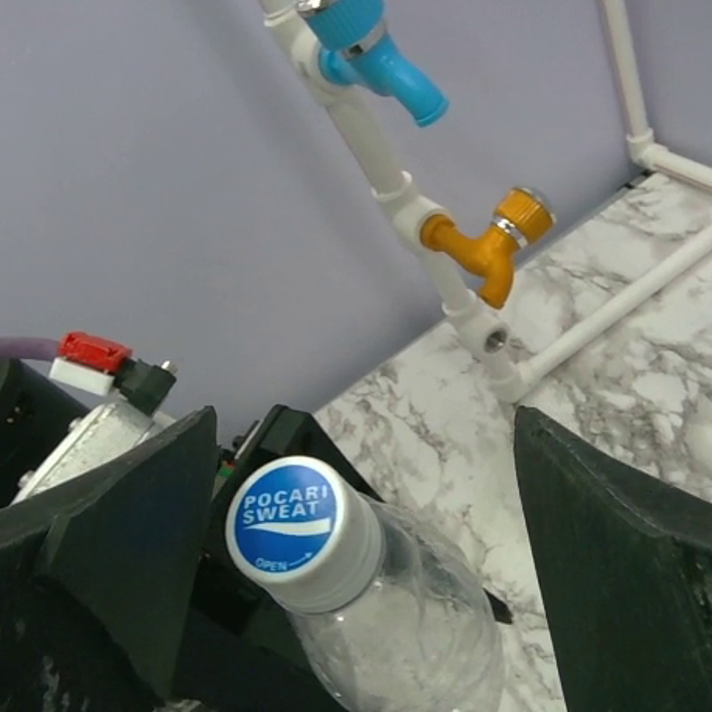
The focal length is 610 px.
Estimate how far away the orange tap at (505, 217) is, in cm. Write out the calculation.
Physical size ≈ 6.8 cm
Opposite edges: (462, 266), (530, 191)
Apparent size = √((530 - 462)² + (266 - 191)²) = 101 px
Depth = focal length · physical size / apparent size = 610 · 6.8 / 101 = 41.1 cm
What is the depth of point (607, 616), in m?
0.084
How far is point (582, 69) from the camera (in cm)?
73.7
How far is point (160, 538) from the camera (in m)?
0.112
